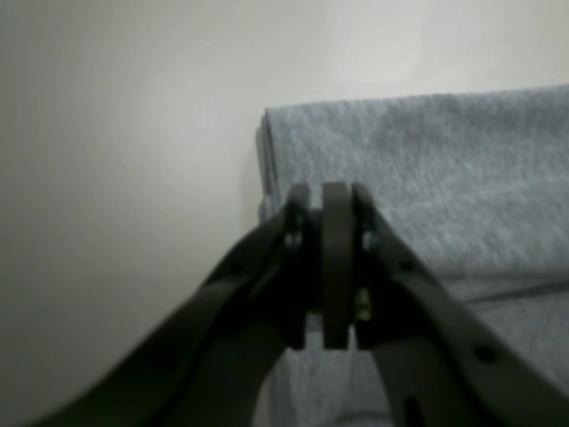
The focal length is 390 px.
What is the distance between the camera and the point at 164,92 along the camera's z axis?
21.3 cm

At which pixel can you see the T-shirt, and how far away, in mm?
[537,187], 183 mm

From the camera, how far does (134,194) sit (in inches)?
8.45

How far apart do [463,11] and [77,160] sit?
22.0cm

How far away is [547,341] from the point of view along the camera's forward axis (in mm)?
168

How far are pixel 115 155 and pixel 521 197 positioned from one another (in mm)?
212

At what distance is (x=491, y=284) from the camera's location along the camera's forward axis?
170 millimetres

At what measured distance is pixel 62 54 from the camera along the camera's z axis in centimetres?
22.2

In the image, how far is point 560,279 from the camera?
6.90 inches

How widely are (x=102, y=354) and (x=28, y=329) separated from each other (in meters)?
0.044

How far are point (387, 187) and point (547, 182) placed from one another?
83 millimetres

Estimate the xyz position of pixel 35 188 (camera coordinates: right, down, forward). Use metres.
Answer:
(-0.133, -0.014, 0.223)

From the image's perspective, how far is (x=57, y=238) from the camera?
0.221 meters

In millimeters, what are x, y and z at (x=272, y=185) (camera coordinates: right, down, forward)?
(-6, -14, 198)

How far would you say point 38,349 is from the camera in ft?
0.727
